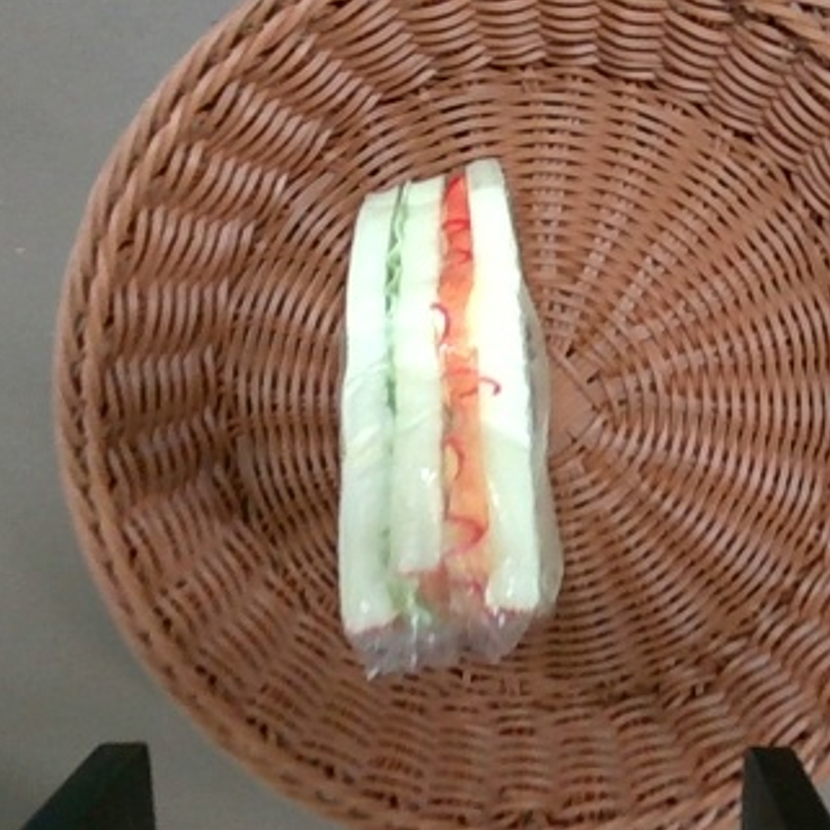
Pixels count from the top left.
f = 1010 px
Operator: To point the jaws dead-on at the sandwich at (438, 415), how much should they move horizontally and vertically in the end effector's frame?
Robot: Left: 1.0 cm / up: 4.3 cm
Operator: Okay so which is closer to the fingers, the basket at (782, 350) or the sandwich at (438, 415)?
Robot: The sandwich
